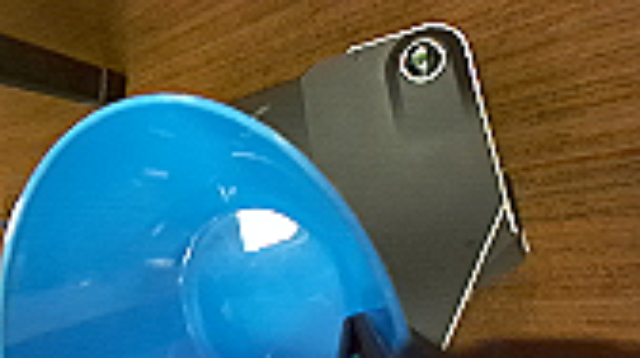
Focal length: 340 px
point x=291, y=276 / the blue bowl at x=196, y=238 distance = 62 millimeters.
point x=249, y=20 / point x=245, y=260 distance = 761 millimeters.
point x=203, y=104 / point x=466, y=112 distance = 375 millimeters.
